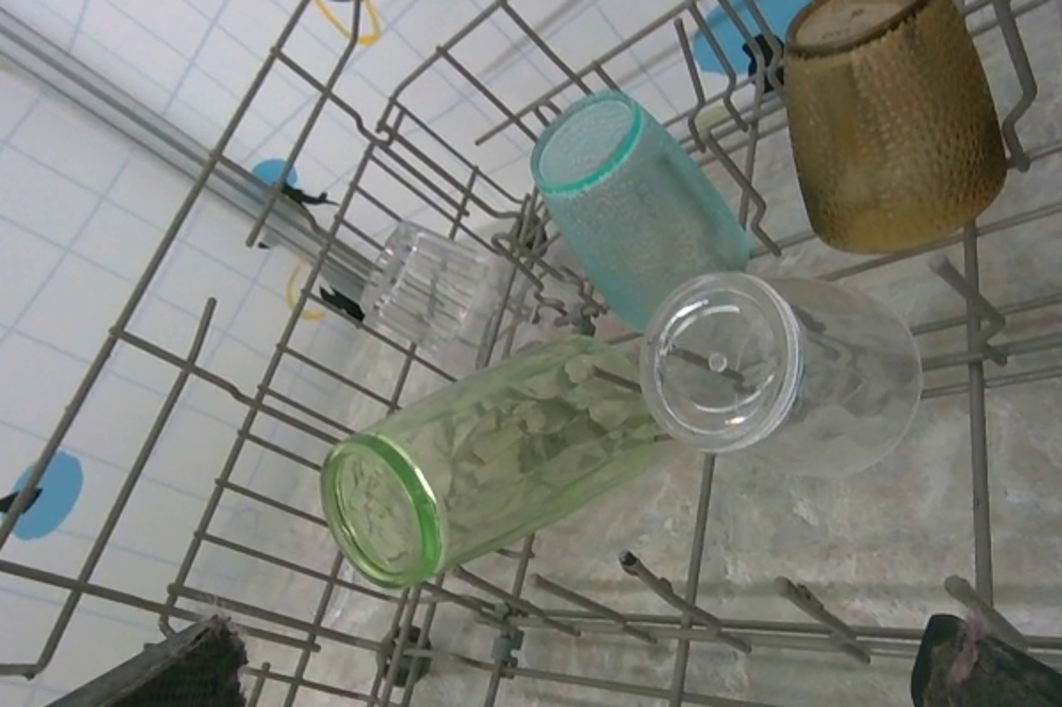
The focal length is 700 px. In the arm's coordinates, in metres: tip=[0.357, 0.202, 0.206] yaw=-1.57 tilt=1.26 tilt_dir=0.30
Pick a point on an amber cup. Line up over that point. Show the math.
Amber cup: pixel (892, 110)
Spot straight below the gripper: below the image
Offset right in the image: about 0.064 m
Offset up in the image: about 0.187 m
Image right, in the arm's axes = (cos(yaw), sin(yaw)) = (cos(-1.57), sin(-1.57)) = (0.001, -1.000)
Image up, in the arm's axes = (-sin(yaw), cos(yaw)) = (1.000, 0.001)
Move = offset right * image right + offset up * image up = 0.064 * (0.001, -1.000) + 0.187 * (1.000, 0.001) = (0.187, -0.064) m
Goal = tip + move = (0.357, 0.202) + (0.187, -0.064) = (0.544, 0.138) m
Distance to move = sqrt(0.187^2 + (-0.064)^2) = 0.198 m
Lined up already (within 0.02 m)? 0.198 >= 0.02, so no
